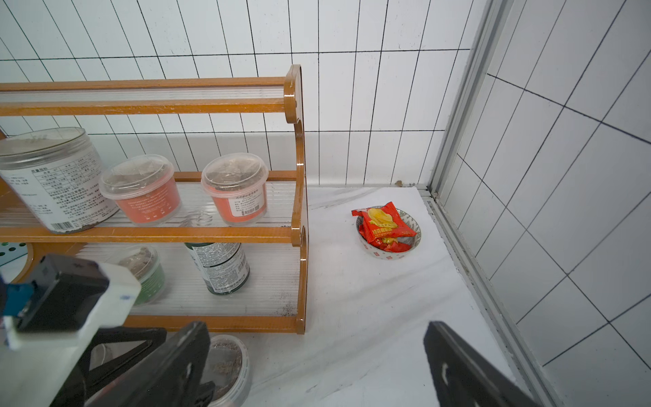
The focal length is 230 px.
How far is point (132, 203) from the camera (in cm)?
26.9
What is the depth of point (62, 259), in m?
0.138
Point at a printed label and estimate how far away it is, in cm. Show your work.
Location: (57, 188)
Edges: (51, 163), (69, 231)
Apparent span = √((69 − 51)² + (231 − 163)²) = 70 px
True span ≈ 8.1 cm
Distance from the camera = focal length × true span ÷ apparent span = 230 × 8.1 ÷ 70 = 26.6 cm
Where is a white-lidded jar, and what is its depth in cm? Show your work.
Location: (234, 175)
Edges: (221, 156), (260, 217)
Apparent span = √((260 − 221)² + (217 − 156)²) = 72 px
True span ≈ 8.9 cm
Distance from the camera = focal length × true span ÷ apparent span = 230 × 8.9 ÷ 72 = 28.4 cm
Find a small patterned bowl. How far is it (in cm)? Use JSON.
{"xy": [374, 252], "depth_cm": 40.7}
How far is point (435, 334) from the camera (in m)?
0.088
